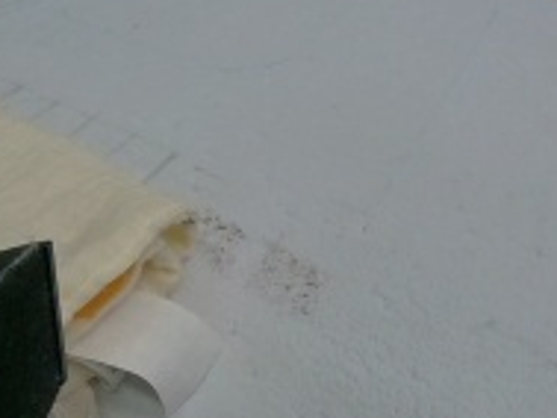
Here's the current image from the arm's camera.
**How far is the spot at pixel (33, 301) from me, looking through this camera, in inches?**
3.6 inches or so.

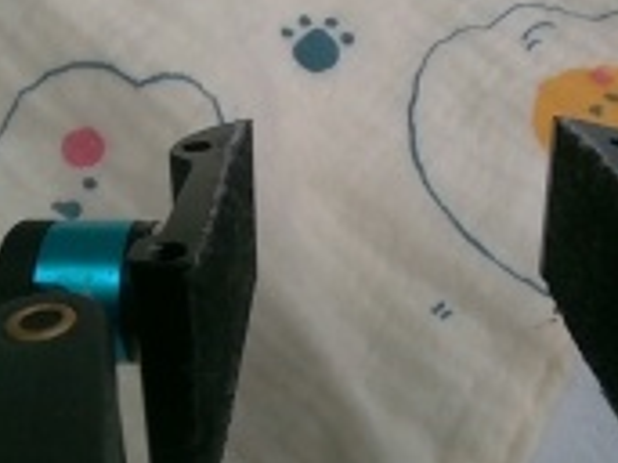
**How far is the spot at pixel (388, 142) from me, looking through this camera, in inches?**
6.3 inches or so.

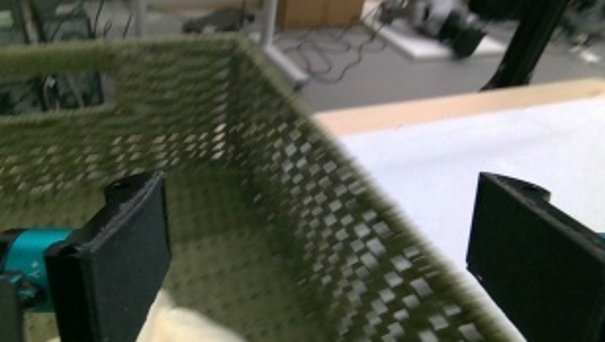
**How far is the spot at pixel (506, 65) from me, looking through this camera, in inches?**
57.9 inches or so.

